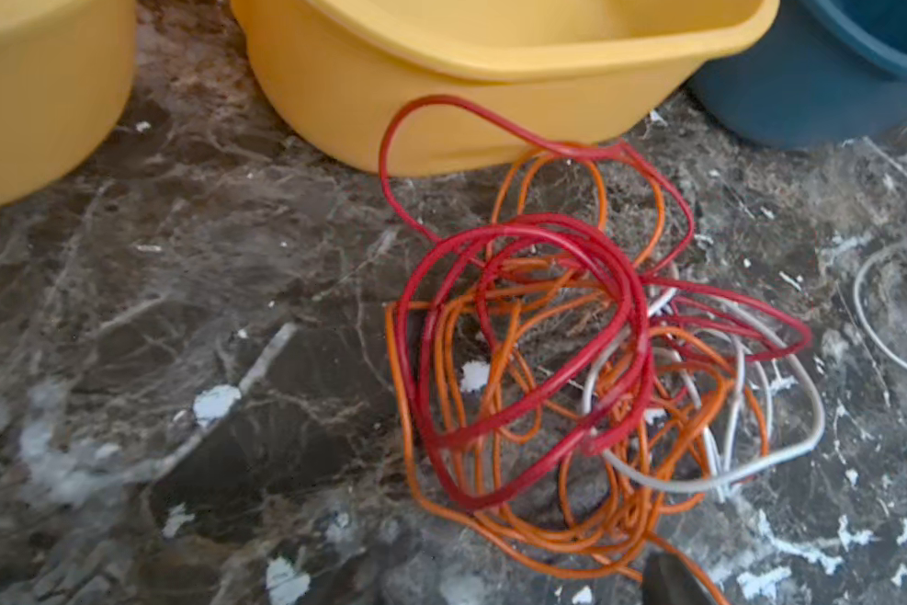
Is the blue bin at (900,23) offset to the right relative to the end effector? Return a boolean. True
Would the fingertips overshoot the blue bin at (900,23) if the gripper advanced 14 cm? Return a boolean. False
